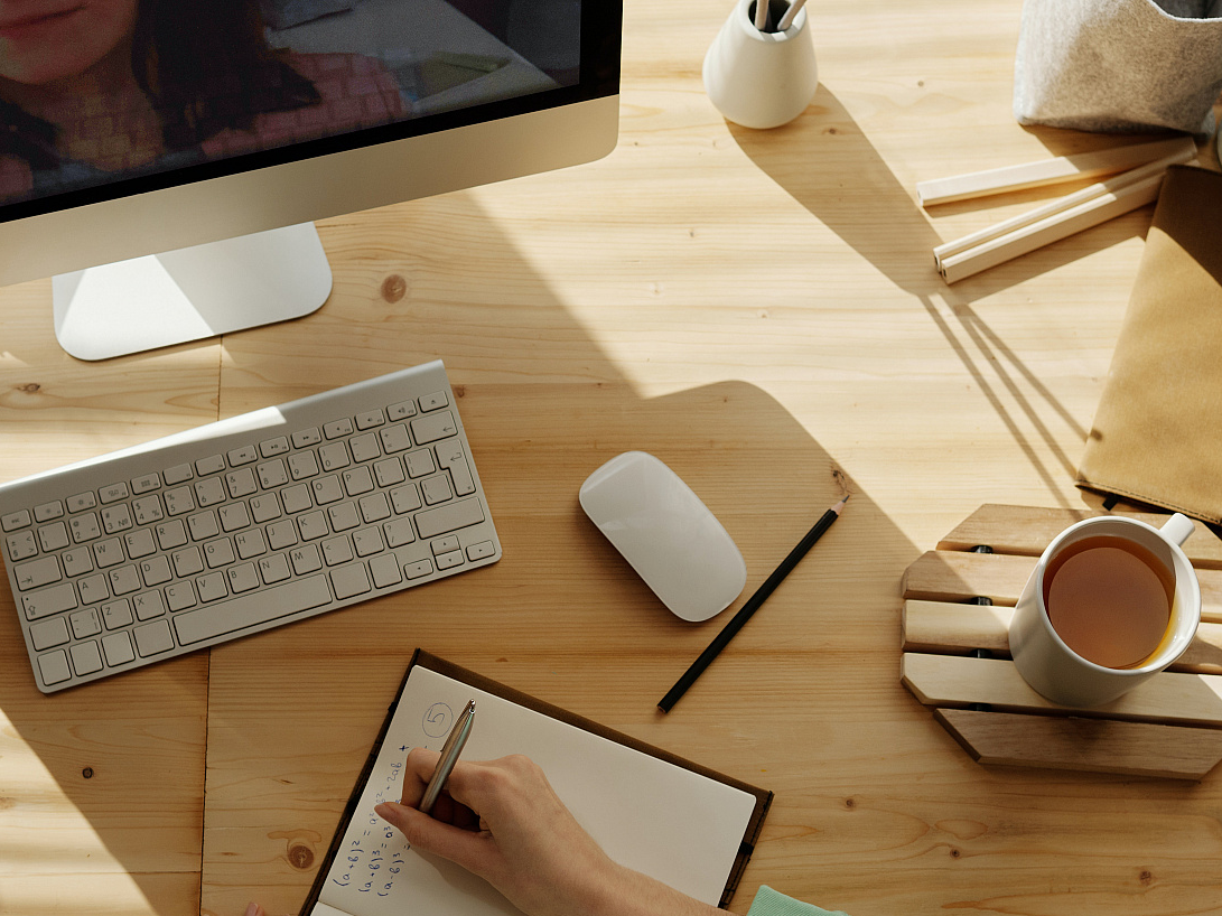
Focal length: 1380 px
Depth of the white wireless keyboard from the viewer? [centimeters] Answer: From where the picture was taken, the white wireless keyboard is about 80.0cm away.
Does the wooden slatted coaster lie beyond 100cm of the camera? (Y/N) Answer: N
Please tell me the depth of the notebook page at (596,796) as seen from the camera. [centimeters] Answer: From where the picture was taken, the notebook page at (596,796) is about 75.5cm away.
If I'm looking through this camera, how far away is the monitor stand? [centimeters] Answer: Relative to the camera, the monitor stand sits at a depth of 86.8cm.
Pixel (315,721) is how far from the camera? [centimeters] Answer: From where the picture was taken, pixel (315,721) is about 77.9cm away.
